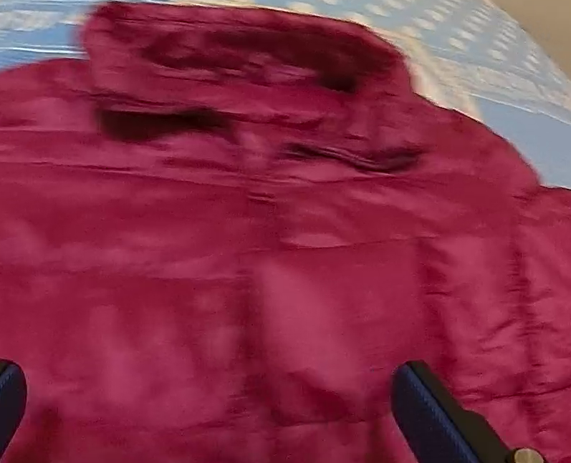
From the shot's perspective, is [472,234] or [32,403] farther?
[472,234]

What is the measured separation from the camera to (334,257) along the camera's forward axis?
202 mm

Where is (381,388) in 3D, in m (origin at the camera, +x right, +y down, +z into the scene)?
(0.041, 0.063, 0.168)

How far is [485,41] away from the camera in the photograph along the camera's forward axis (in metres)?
0.565

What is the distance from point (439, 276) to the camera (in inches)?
7.93

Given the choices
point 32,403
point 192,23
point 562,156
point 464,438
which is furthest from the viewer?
point 562,156

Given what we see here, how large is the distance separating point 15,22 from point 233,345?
1.233ft

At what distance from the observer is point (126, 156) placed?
21.2 cm

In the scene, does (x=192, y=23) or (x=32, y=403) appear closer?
(x=32, y=403)

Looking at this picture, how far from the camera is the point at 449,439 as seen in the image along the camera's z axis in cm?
8.0

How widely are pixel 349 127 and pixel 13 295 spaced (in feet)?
0.674

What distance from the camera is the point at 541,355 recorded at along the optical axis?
0.185m

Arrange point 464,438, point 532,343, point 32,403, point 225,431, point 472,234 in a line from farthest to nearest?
1. point 472,234
2. point 532,343
3. point 225,431
4. point 32,403
5. point 464,438

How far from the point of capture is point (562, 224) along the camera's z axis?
0.245 metres

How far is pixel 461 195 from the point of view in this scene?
244 millimetres

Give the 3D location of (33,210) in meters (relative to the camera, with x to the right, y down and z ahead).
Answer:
(-0.108, -0.009, 0.167)

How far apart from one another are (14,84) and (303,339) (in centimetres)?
22.0

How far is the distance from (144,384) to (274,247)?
88 millimetres

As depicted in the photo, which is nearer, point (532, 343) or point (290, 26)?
point (532, 343)

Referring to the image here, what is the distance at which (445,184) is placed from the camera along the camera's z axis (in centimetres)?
24.9

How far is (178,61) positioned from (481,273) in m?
0.227

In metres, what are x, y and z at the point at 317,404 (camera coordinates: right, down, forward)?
(0.014, 0.066, 0.159)

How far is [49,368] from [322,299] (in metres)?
0.114
